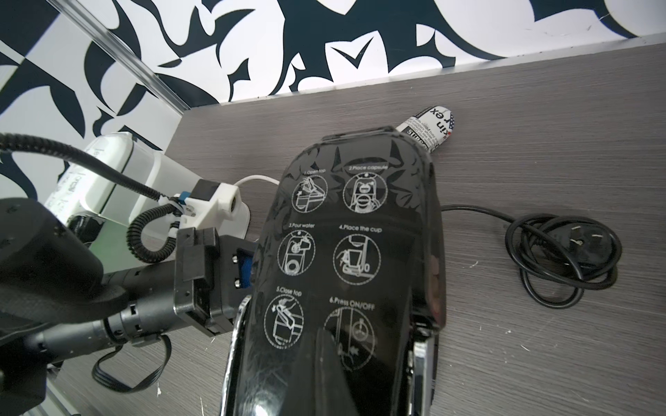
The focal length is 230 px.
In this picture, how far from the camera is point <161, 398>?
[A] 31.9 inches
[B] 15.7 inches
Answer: B
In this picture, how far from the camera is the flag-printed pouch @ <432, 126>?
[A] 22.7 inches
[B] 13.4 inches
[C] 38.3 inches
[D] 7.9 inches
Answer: B
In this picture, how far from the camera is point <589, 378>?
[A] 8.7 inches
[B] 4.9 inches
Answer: A
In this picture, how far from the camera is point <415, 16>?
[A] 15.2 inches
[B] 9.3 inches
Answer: A
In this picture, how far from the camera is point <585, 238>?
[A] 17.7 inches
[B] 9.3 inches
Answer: B
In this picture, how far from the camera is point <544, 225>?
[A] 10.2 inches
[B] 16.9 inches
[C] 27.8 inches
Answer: A
